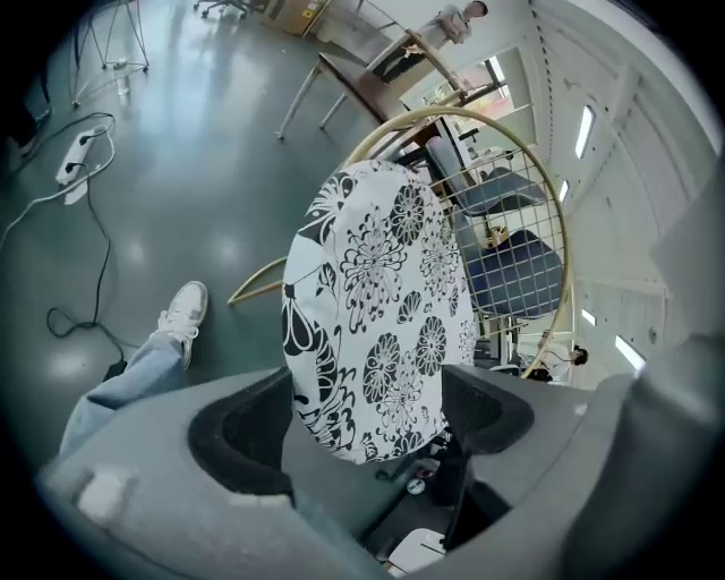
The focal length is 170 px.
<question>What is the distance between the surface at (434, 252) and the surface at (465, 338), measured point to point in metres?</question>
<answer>about 0.193 m</answer>
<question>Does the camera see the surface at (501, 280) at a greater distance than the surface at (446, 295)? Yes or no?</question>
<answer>yes</answer>
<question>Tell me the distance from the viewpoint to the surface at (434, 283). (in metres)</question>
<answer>about 0.287 m</answer>
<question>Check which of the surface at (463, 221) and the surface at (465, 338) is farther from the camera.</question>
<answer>the surface at (463, 221)</answer>
